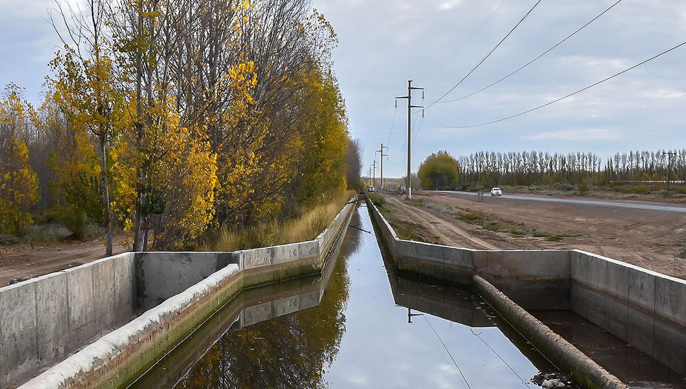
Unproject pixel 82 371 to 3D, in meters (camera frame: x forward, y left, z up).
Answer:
(5.95, 2.54, -1.72)

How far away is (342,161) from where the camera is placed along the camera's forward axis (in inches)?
1618

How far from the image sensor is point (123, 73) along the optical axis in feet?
45.7

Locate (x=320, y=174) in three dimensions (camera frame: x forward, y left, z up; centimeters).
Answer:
(3127, 116, 101)

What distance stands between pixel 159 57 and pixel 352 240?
47.3 feet

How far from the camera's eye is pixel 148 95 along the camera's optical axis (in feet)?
46.6

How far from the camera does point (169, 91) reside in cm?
1616

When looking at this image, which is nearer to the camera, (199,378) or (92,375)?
(92,375)

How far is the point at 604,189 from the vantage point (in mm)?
63281

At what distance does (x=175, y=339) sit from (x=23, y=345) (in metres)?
2.01

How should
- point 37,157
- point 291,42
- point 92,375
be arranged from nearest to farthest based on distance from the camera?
point 92,375 → point 291,42 → point 37,157

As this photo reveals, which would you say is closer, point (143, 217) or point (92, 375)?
point (92, 375)

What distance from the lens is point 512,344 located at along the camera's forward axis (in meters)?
9.98

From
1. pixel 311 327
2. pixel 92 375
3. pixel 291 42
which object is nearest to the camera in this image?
pixel 92 375

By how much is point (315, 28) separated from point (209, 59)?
577cm

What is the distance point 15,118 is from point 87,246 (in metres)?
8.19

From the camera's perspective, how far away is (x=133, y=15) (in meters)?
14.6

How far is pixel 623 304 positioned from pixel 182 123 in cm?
1068

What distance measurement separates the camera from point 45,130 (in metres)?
32.2

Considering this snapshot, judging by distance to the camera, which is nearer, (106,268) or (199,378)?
(199,378)

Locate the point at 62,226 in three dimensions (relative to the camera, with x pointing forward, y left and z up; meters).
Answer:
(30.91, 14.21, -1.60)

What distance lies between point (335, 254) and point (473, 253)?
8.69 meters

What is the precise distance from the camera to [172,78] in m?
16.0
